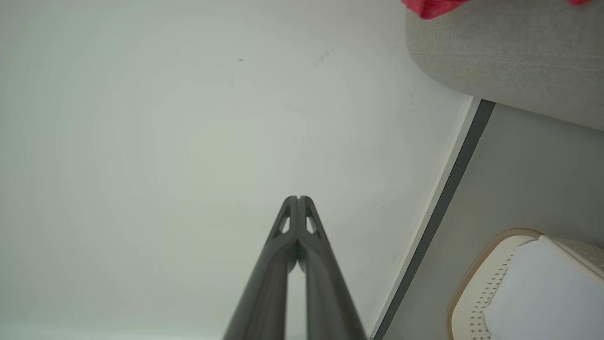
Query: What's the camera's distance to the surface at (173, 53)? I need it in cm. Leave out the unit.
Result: 45.6
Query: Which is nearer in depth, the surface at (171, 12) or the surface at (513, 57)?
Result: surface at (513, 57)
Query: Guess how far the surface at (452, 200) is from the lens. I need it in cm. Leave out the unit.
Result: 66.7
